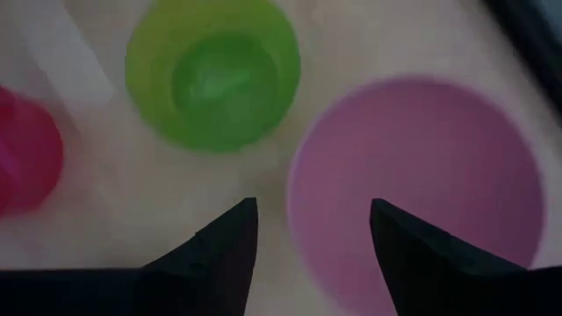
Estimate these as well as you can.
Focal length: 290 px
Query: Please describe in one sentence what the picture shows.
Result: The picture shows a blurry view of a pink bowl, a green rounded container and part of a reddish-pink object on a pale surface, with two dark gripper fingers at the bottom edge.
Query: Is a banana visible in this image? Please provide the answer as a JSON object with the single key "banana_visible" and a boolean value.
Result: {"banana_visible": false}
Query: Quick check: how far is the pink bowl at (421,183) from the green bowl at (211,75) (inches)? Return JSON.
Result: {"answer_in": 7.4}
